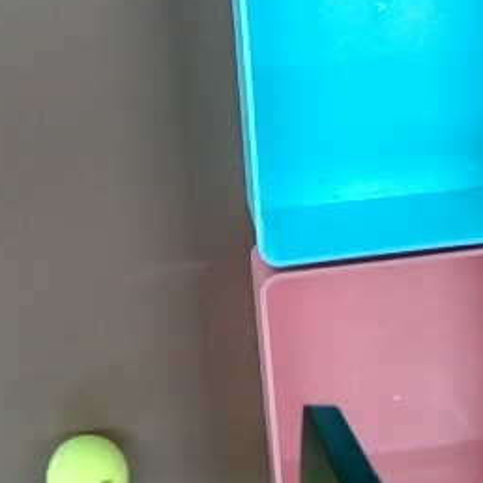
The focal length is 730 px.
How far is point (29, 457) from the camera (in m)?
0.62
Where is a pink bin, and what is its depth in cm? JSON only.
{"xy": [461, 360], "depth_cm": 60.6}
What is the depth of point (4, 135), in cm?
56.4
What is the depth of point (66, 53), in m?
0.55
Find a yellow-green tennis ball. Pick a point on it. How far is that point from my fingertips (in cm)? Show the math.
Where the fingertips would meet: at (95, 422), depth ~ 16.4 cm
Yellow-green tennis ball: at (87, 472), depth ~ 57.1 cm
Forward = object depth - fingertip depth = 57.1 - 16.4 = 40.7 cm
Right of the fingertips ~ -3.4 cm
Down from the fingertips ~ 18.9 cm
Total distance = sqrt(forward**2 + right**2 + down**2) = sqrt(40.7**2 + (-3.4)**2 + 18.9**2) = 45.0 cm
